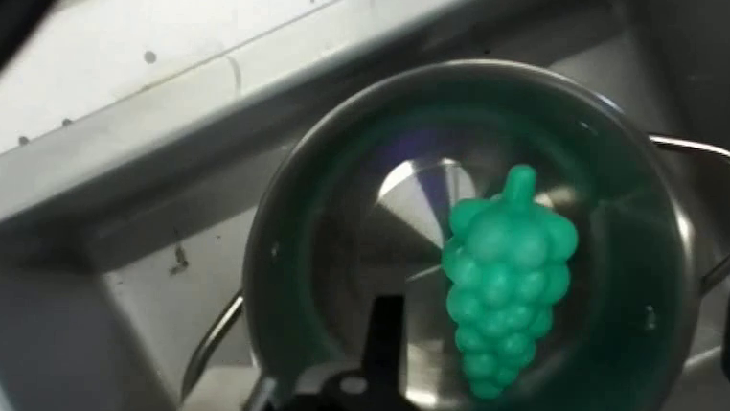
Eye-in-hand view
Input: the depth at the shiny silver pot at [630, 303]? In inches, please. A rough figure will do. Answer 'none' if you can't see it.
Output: Roughly 8 inches.
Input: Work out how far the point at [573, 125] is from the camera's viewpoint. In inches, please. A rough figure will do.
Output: Somewhere near 7 inches.
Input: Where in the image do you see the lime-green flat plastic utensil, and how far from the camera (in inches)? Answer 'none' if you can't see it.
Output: none
